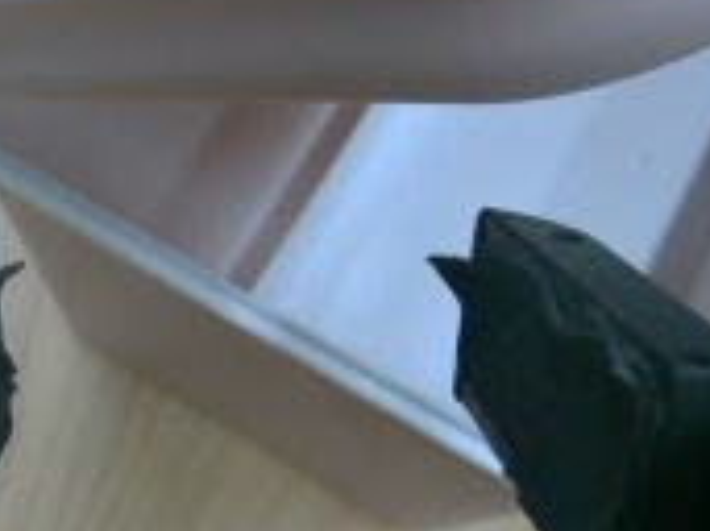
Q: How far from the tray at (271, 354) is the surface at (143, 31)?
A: 8.2cm
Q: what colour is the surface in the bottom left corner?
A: it's a light tan, wood-like colour.
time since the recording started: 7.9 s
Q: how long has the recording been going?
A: it's been going for 7.9 seconds.
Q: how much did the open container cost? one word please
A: unknown
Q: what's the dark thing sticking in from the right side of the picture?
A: a black gripper finger
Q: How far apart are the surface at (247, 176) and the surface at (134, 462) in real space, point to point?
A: 11.8cm
